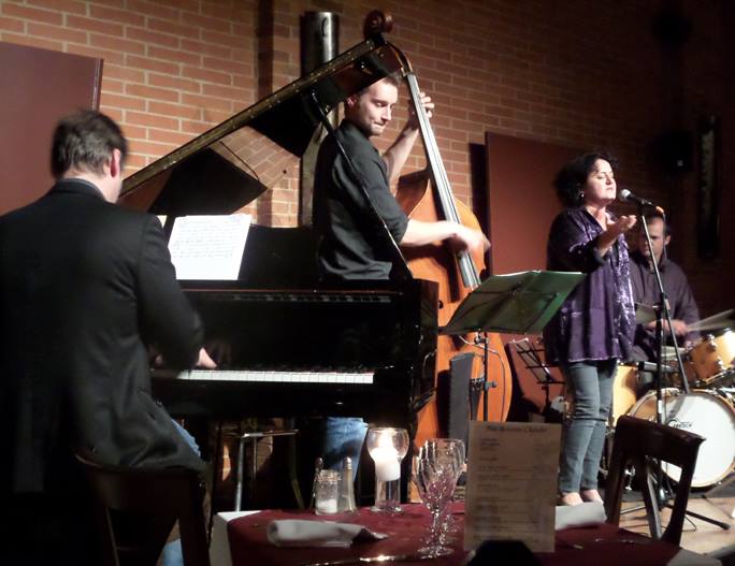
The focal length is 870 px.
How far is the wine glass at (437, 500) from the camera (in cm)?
172.9
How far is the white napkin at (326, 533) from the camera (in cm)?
153.6
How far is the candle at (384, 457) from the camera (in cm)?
198.9
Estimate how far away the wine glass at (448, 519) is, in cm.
180.0
